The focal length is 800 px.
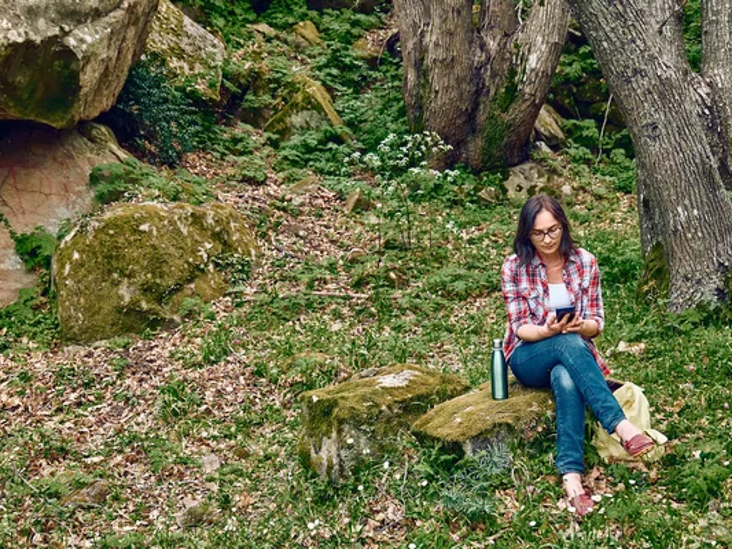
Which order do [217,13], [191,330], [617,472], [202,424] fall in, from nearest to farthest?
[617,472]
[202,424]
[191,330]
[217,13]

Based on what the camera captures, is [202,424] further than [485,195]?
No

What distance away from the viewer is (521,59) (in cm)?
1181

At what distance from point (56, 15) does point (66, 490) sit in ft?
18.6

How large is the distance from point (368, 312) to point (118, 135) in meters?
5.30

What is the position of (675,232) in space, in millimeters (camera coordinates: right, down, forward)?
(2713, -368, 7087)

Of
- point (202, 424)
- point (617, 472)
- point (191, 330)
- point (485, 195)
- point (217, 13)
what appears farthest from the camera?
point (217, 13)

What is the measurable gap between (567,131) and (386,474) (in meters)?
10.0

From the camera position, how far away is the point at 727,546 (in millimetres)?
3777

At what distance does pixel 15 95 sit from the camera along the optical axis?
8.78 m

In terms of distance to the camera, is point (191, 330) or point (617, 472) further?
point (191, 330)

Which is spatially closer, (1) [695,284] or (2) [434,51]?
(1) [695,284]

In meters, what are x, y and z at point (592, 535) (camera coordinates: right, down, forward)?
(1.11, 1.28, 3.95)

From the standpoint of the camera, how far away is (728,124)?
1002 cm

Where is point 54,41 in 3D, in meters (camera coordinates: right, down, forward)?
(-3.47, -2.59, 8.88)

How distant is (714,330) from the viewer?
6.53 metres

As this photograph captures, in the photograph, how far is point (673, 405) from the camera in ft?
17.6

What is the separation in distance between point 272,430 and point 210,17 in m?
11.7

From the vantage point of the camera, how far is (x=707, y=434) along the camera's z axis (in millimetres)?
4847

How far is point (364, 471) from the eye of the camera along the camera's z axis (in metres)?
4.99

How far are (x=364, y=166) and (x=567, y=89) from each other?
4.10 m

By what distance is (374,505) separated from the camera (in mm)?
4790

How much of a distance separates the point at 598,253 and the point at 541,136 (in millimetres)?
4411
